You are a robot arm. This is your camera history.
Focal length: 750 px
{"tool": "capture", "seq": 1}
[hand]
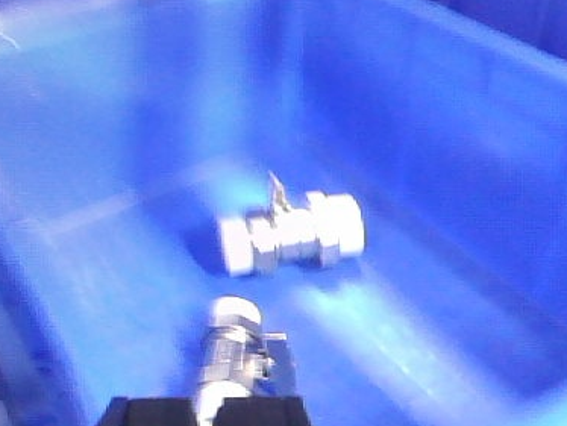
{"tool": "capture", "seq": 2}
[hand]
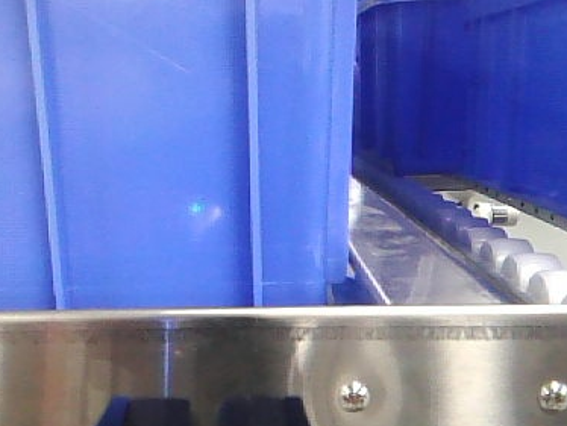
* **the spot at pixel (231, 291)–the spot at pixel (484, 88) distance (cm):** 37.7
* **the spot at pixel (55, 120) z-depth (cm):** 22.9
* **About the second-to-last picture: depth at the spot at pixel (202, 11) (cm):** 55.8
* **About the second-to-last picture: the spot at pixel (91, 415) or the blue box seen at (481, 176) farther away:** blue box seen at (481, 176)
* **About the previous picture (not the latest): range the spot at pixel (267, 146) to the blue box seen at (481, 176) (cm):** 19.4
